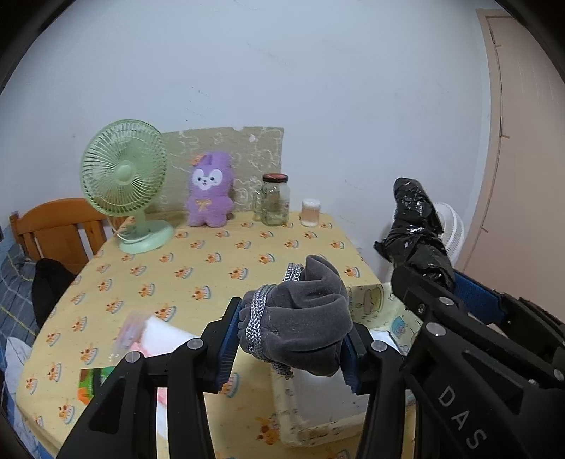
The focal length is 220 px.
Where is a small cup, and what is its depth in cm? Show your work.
Pixel: (310, 212)
Opposite edges: (308, 226), (312, 199)
Apparent size = √((312 − 308)² + (226 − 199)²) = 27 px
Physical size ≈ 8.2 cm
Distance from the camera = focal length × physical size ÷ apparent size = 220 × 8.2 ÷ 27 = 66.8 cm
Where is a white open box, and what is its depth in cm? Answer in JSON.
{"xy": [317, 406], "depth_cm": 19.7}
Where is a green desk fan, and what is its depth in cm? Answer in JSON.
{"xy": [123, 176], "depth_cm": 33.3}
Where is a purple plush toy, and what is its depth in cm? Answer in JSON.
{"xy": [210, 190], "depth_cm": 56.0}
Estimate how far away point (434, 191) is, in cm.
78.2
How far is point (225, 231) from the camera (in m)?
0.582
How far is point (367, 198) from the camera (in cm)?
76.0
